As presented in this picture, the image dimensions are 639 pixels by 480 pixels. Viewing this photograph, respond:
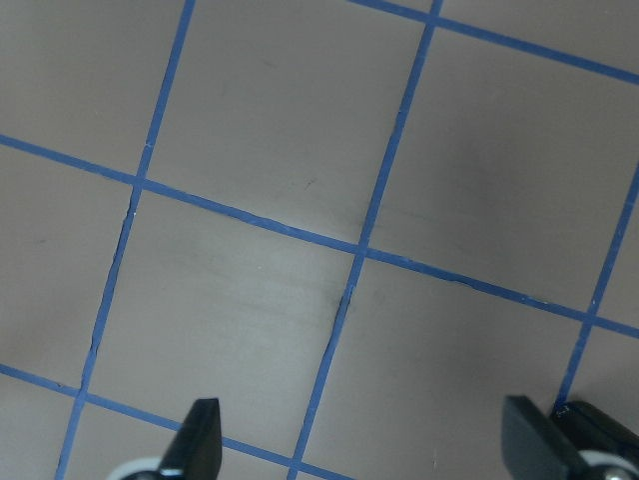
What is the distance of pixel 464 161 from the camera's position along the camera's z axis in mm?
464

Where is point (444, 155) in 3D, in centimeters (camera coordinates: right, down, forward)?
(12.2, -8.4, 46.5)

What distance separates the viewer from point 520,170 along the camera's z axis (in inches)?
18.19

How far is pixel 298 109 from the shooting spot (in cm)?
47.0

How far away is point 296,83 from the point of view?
46.8 centimetres

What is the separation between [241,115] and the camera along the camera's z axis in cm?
47.3

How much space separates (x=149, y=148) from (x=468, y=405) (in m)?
0.425

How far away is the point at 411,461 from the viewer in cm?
48.4

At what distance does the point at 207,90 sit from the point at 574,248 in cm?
40.5

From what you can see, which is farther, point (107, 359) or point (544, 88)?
point (107, 359)

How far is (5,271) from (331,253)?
35.2cm

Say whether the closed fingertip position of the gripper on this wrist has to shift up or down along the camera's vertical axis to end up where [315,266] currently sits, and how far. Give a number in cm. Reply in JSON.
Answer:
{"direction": "up", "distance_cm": 3.0}

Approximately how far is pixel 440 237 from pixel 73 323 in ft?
1.308

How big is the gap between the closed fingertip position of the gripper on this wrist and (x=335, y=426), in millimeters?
354

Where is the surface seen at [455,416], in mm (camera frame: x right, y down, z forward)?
(137, 184, 479)

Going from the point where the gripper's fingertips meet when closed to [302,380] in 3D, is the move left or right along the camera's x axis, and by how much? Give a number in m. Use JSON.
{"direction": "left", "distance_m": 0.035}

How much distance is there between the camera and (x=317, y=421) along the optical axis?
0.486 metres

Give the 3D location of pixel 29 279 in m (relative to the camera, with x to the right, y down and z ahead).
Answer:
(-0.316, 0.043, 0.494)

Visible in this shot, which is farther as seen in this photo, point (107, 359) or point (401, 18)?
point (107, 359)

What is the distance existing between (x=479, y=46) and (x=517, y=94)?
0.061 metres

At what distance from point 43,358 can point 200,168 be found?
0.880 ft

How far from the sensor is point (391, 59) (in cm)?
46.2

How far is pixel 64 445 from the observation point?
50.2 cm

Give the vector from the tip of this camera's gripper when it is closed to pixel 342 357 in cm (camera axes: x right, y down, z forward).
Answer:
(0.8, 6.5, 32.1)
